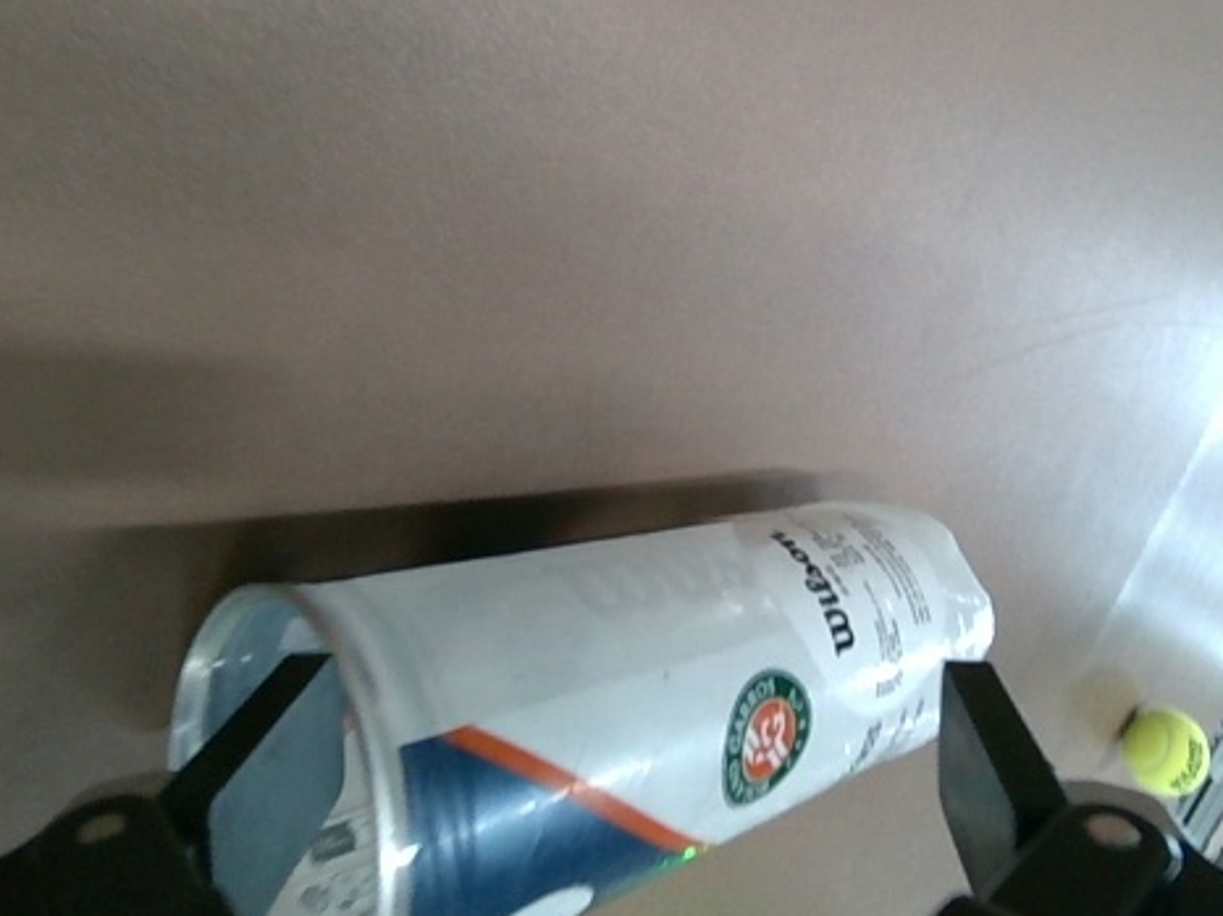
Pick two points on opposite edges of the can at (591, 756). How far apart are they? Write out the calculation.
Actual size ≈ 6.5 cm
Edges: (561, 548), (612, 899)
Size in pixels = √((612 - 561)² + (899 - 548)²) = 355 px
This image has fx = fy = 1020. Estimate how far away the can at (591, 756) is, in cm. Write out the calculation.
Depth = focal length · actual size / size in pixels = 1020 · 6.5 / 355 = 18.7 cm
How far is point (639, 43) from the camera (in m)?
0.206
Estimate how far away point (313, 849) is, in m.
0.154
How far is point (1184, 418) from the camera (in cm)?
58.9
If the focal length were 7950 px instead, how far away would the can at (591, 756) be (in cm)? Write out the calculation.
Depth = focal length · actual size / size in pixels = 7950 · 6.5 / 355 = 145.6 cm
